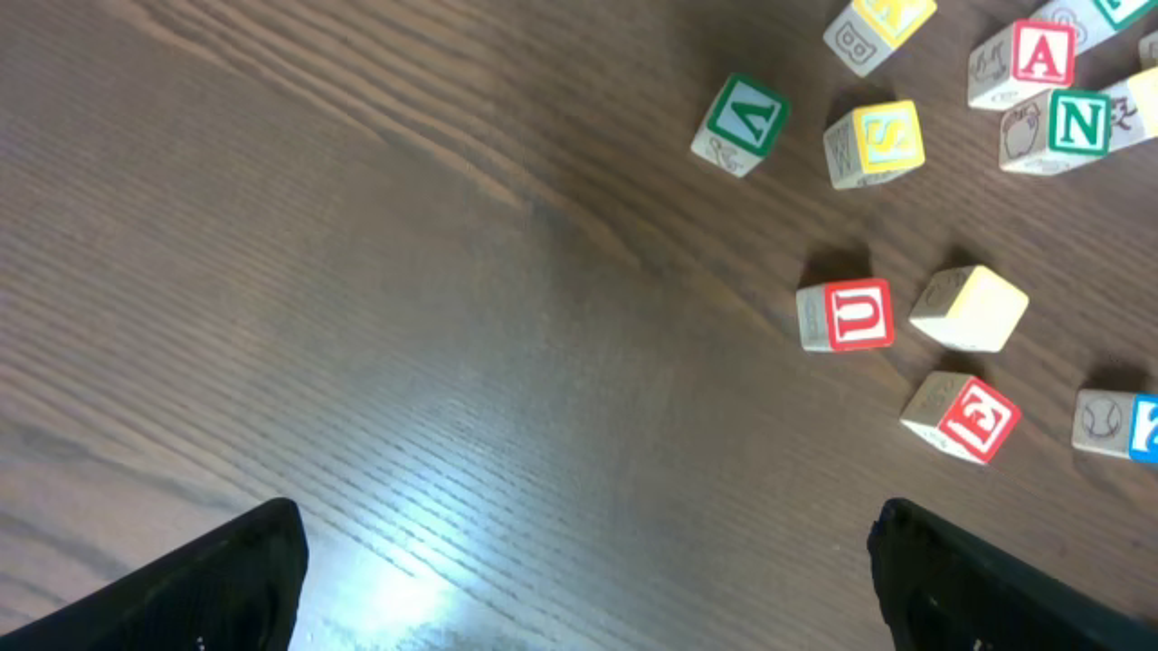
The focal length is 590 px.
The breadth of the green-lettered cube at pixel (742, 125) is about 3.1 cm.
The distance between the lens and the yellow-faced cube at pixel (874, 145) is 26.2 cm.
